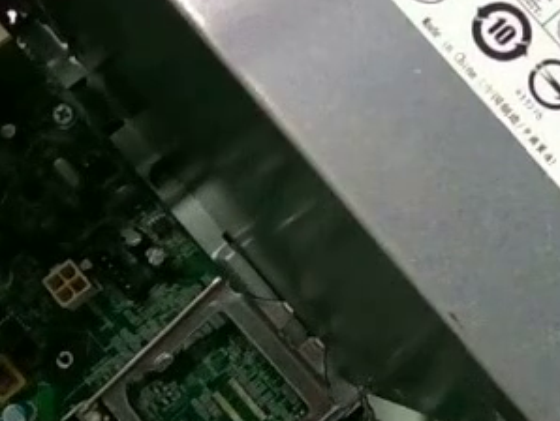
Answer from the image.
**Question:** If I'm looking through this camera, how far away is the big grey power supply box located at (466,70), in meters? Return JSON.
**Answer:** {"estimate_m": 0.083}

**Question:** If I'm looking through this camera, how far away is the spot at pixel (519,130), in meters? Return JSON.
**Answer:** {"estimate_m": 0.082}

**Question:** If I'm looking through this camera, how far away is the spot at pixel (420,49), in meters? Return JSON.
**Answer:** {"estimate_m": 0.083}

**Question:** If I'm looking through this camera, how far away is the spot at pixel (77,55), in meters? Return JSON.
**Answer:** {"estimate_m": 0.230}

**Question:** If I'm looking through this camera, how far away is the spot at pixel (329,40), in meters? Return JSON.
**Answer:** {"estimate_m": 0.082}

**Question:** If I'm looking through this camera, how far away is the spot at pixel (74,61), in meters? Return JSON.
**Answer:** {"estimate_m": 0.235}

